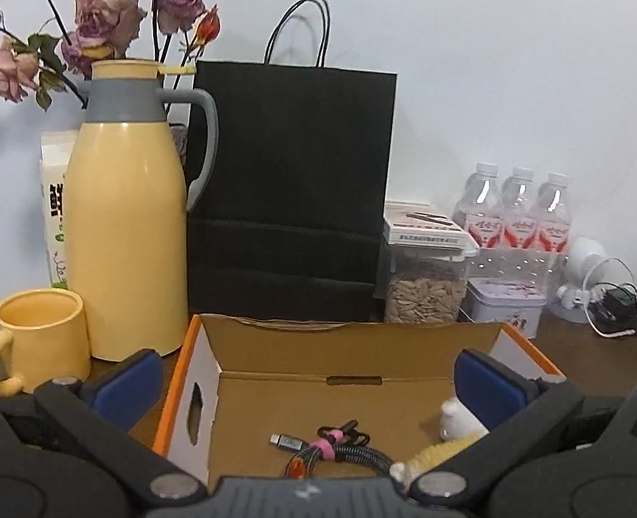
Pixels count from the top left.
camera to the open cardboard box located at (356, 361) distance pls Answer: ~46.5 cm.
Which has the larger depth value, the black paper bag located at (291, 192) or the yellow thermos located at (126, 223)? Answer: The black paper bag.
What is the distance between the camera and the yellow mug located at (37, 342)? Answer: ~35.5 cm.
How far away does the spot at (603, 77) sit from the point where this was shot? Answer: ~61.0 cm.
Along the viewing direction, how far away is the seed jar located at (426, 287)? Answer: ~57.6 cm.
